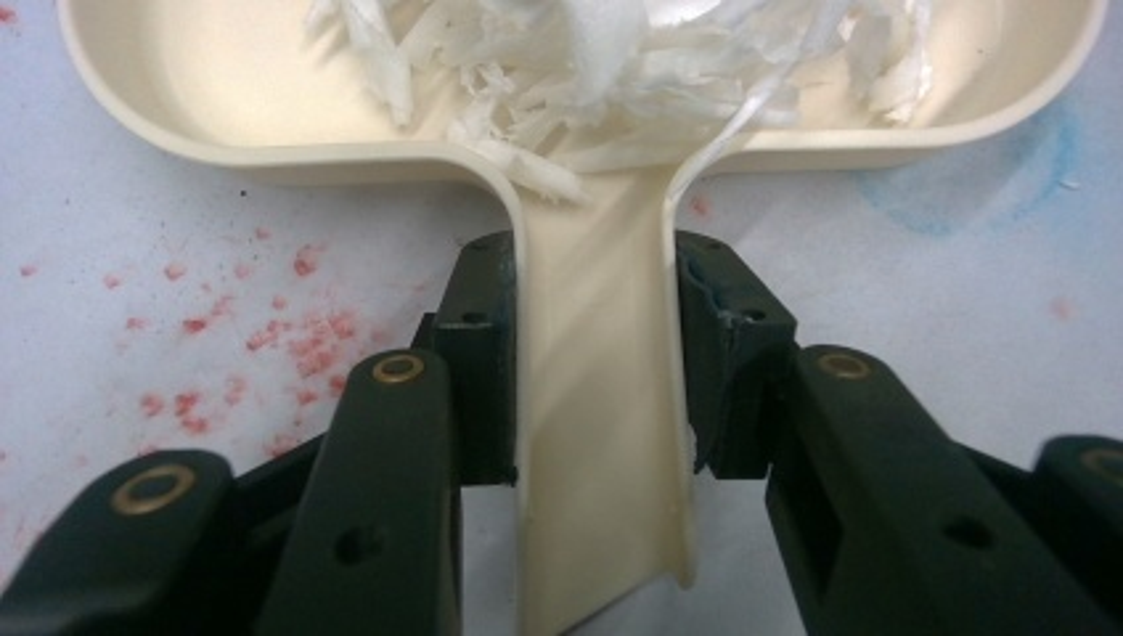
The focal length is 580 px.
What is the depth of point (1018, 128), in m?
0.111
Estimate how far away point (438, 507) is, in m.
0.051
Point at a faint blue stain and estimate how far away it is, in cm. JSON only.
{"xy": [973, 200], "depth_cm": 11.0}
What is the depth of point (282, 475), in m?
0.062
